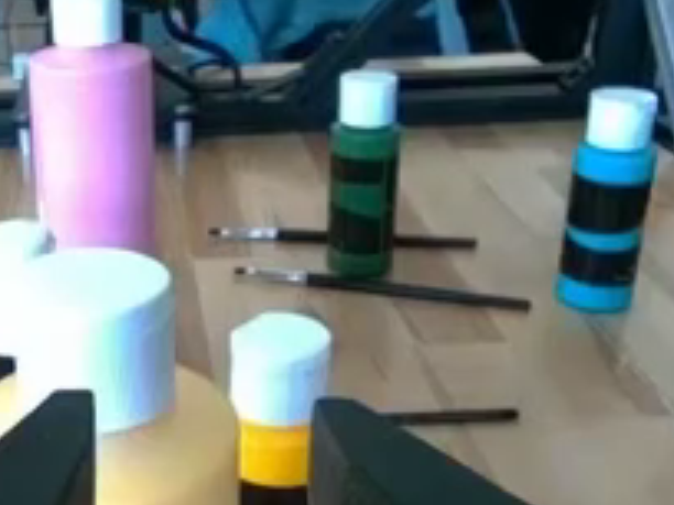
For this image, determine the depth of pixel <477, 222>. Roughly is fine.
0.63 meters
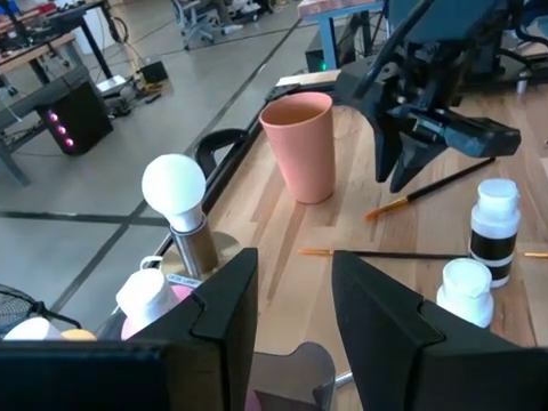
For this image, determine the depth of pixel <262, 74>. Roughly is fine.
3.67 meters
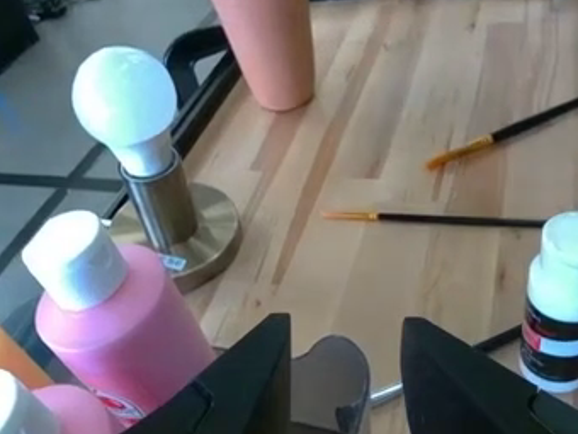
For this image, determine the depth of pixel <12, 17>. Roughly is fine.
3.23 meters
